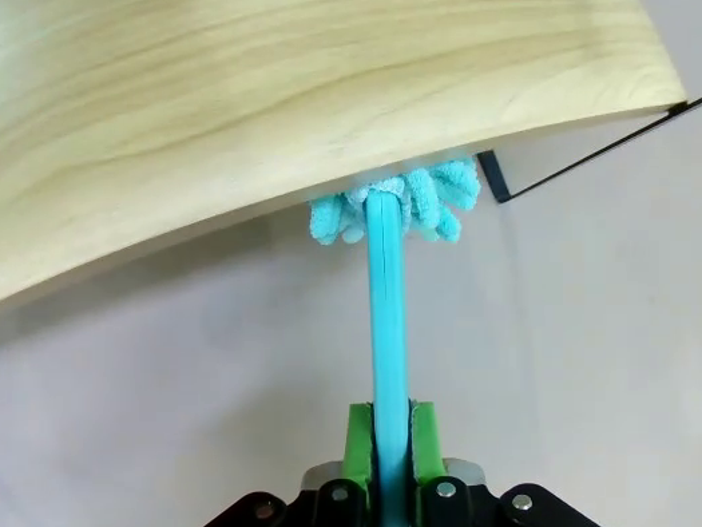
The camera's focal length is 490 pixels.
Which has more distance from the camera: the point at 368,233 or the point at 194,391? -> point at 194,391
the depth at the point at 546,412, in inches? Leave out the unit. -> 11.4
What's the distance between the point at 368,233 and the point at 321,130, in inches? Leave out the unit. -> 1.3
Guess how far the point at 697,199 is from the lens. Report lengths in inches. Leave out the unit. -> 13.6
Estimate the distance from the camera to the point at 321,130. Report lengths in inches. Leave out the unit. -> 4.4
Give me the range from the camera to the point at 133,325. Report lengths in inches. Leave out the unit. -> 9.8
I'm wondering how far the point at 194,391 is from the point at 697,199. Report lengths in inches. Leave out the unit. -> 16.4
